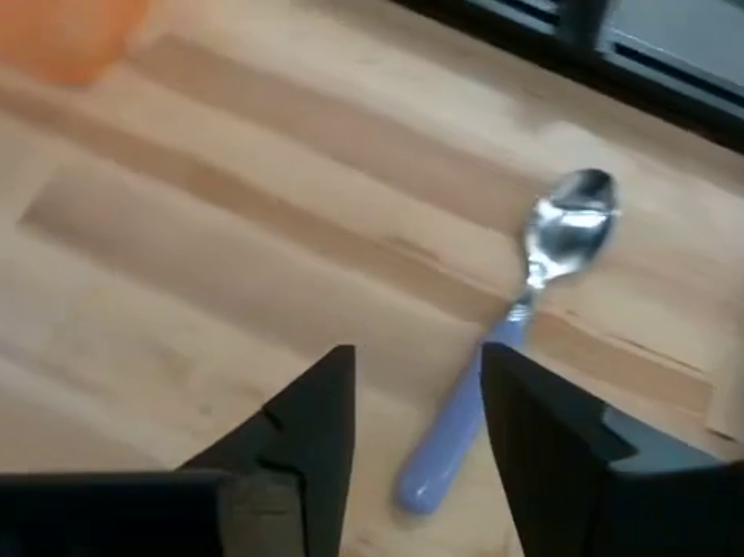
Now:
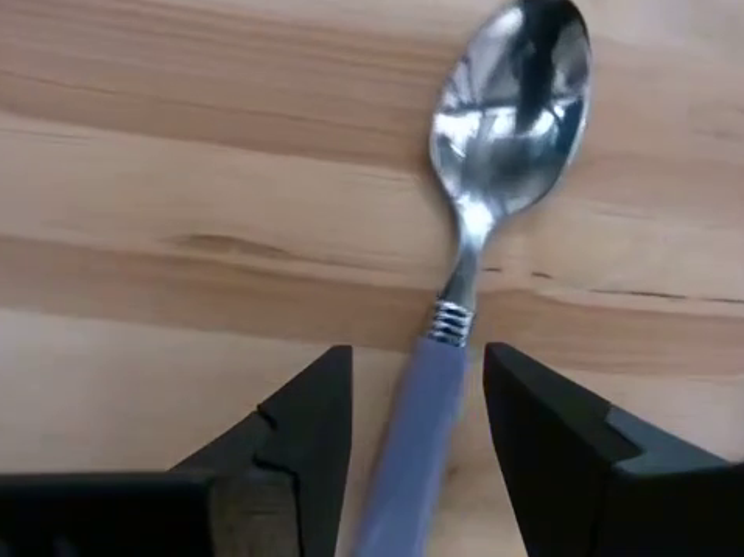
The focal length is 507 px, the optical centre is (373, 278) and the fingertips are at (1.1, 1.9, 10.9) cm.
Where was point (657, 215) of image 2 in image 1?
[647, 301]
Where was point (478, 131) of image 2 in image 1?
[554, 219]
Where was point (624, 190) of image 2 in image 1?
[631, 283]
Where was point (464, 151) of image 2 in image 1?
[544, 228]
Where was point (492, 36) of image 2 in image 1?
[569, 181]
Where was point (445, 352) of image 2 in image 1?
[514, 330]
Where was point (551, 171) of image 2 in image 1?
[590, 249]
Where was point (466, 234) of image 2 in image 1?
[534, 276]
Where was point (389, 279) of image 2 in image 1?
[488, 288]
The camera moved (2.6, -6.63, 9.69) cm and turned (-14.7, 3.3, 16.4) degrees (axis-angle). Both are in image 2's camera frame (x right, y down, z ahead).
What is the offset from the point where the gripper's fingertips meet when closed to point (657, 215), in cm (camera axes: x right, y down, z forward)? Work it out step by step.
Match in image 1: (647, 301)
Lens distortion: small
Without the rotation = (647, 301) rotated by (14.7, -3.3, -16.4) degrees = (597, 96)
Disparity in y = 96 − 215 = -119 px
Pixels from centre = 96 − 278 = -182 px
Depth = (focal length × move down − pixels from centre × move ahead) ÷ disparity = (507 × (-6.63) − (-182) × 9.69) ÷ (-119) = (-3361.41 − (-1763.58)) ÷ (-119) = -1597.83 ÷ (-119) = 13.4 cm
Right of the camera = (x − centre x) × depth ÷ focal length = (657 − 373) × 13.4 ÷ 507 = 7.5 cm
Down from the camera = (y − centre y) × depth ÷ focal length = (215 − 278) × 13.4 ÷ 507 = -1.7 cm
From the fingertips = (right, down, depth) − fingertips = (7.5, -1.7, 13.4) − (1.1, 1.9, 10.9) = (6.4, -3.6, 2.5) cm
Between the fingers? no
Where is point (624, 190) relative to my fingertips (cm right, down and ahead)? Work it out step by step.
Match in image 1: (631, 283)
Lens distortion: small
Without the rotation = (631, 283) rotated by (14.7, -3.3, -16.4) degrees = (579, 82)
Disparity in y = 82 − 190 = -108 px
Pixels from centre = 82 − 278 = -196 px
Depth = (focal length × move down − pixels from centre × move ahead) ÷ disparity = (507 × (-6.63) − (-196) × 9.69) ÷ (-108) = (-3361.41 − (-1899.24)) ÷ (-108) = -1462.17 ÷ (-108) = 13.5 cm
Right of the camera = (x − centre x) × depth ÷ focal length = (624 − 373) × 13.5 ÷ 507 = 6.7 cm
Down from the camera = (y − centre y) × depth ÷ focal length = (190 − 278) × 13.5 ÷ 507 = -2.3 cm
From the fingertips = (right, down, depth) − fingertips = (6.7, -2.3, 13.5) − (1.1, 1.9, 10.9) = (5.6, -4.2, 2.6) cm
Between the fingers? no
